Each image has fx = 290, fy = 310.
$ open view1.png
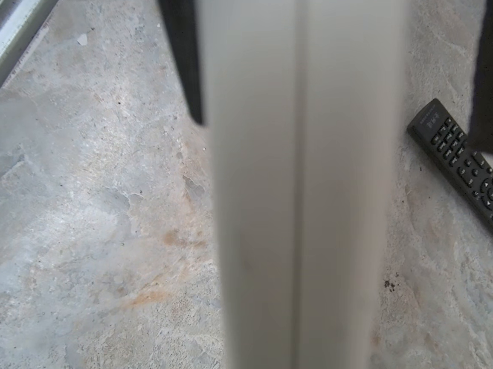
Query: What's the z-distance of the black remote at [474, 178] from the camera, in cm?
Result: ~26.1 cm.
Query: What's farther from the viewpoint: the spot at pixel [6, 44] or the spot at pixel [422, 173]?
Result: The spot at pixel [422, 173].
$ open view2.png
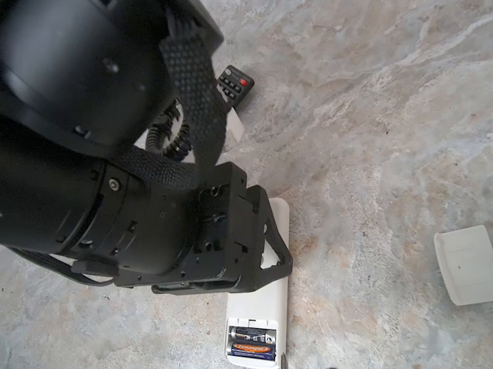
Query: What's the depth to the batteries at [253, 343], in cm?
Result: ~22.2 cm.
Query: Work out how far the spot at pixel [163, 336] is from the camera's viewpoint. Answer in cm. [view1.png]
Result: ~19.8 cm.
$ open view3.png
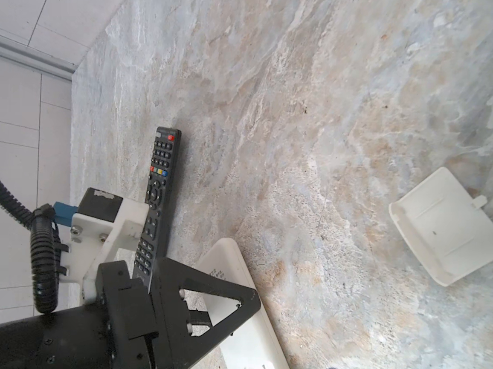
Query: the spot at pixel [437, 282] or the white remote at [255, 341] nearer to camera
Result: The spot at pixel [437, 282].
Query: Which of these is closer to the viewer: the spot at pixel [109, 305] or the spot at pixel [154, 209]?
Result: The spot at pixel [109, 305].
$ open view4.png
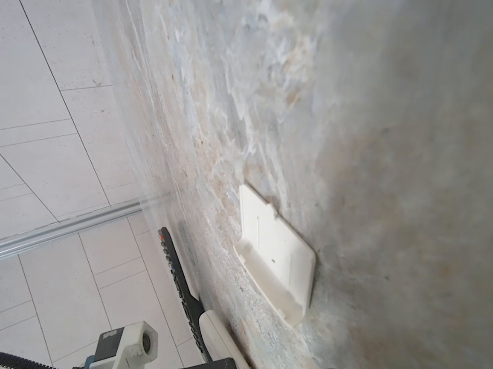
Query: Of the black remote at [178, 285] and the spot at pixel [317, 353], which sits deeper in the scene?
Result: The black remote at [178, 285].
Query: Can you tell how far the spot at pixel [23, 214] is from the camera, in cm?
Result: ~71.9 cm.
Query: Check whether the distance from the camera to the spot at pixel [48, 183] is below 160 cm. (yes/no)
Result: Yes.
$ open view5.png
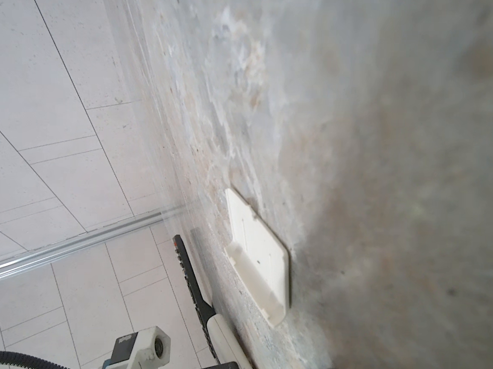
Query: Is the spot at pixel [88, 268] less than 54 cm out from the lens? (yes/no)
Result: No.
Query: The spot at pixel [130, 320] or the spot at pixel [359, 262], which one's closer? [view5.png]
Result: The spot at pixel [359, 262].
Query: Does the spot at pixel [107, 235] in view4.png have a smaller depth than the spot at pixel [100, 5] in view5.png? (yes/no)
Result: No.
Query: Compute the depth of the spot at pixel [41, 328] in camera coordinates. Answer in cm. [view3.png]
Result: ~15.4 cm.
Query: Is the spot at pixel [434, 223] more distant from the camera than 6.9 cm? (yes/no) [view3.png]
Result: Yes.
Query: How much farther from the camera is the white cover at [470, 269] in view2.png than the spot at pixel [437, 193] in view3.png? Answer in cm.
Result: 3.7 cm.
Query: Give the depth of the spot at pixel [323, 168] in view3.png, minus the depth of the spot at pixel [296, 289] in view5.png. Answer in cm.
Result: 10.4 cm.
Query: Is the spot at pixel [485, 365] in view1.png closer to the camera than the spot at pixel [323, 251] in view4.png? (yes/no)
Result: No.
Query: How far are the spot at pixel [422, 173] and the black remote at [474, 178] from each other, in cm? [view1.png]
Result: ~5.1 cm.
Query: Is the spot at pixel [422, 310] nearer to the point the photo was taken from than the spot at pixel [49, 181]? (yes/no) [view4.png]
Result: Yes.
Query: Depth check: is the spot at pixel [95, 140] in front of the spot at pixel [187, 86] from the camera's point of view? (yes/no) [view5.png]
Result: No.
